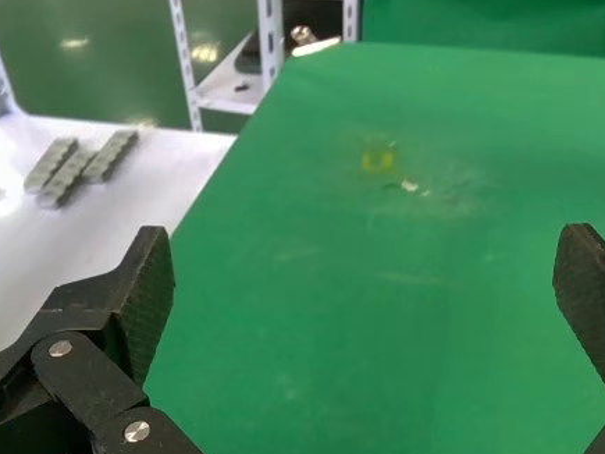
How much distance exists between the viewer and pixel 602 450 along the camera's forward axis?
0.080 m

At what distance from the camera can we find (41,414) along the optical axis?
102 millimetres

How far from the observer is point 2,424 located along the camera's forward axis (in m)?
0.099

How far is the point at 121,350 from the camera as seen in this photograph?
12.4 centimetres
